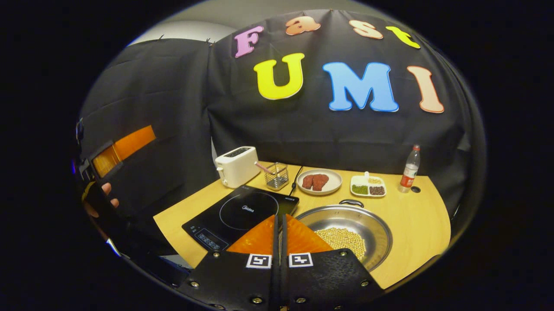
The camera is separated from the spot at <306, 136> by 751 millimeters.
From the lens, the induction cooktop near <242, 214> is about 398 millimeters away.
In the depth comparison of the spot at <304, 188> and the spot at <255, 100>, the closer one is the spot at <304, 188>.
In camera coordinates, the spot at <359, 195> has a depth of 477 millimeters.
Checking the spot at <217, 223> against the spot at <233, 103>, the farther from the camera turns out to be the spot at <233, 103>.
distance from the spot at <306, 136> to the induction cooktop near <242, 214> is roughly 562 millimeters
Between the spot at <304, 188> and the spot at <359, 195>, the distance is 239 millimeters.
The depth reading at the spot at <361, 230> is 288 millimeters.
